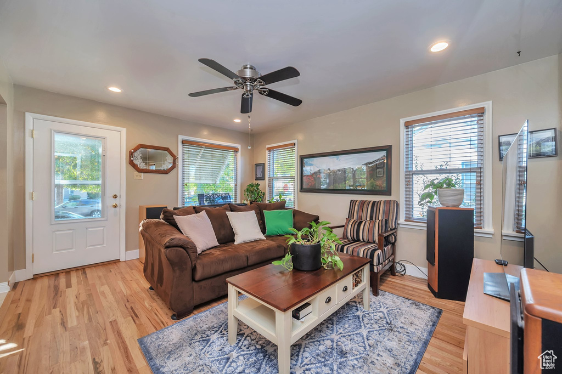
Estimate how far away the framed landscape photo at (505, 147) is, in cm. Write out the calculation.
Edges: (515, 133), (499, 161)
Actual size ≈ 34.4 cm
Size in the image = sqrt((515 - 499)^2 + (161 - 133)^2) = 32 px
Focal length ≈ 220 px
Distance = focal length * actual size / size in the image = 220 * 34.4 / 32 = 236.5 cm
